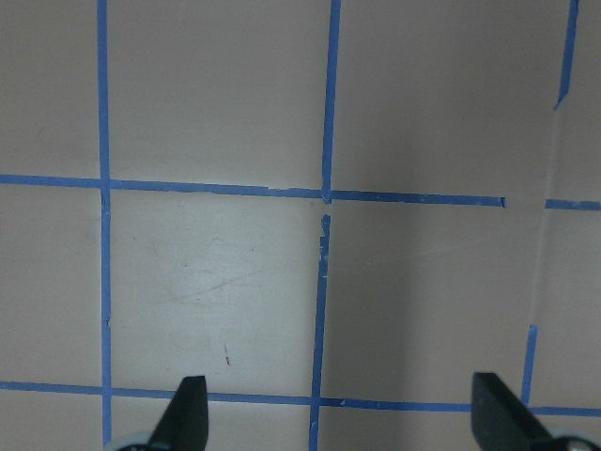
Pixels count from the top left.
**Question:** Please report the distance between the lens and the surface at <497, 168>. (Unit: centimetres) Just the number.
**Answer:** 46.3

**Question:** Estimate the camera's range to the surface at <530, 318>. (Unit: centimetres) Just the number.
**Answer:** 48.5

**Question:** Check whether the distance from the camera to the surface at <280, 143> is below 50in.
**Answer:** Yes.

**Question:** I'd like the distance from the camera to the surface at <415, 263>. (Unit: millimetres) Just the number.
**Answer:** 478

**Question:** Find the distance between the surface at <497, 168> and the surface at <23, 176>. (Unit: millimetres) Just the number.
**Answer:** 509

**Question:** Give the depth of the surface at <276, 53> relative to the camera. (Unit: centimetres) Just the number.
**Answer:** 45.0

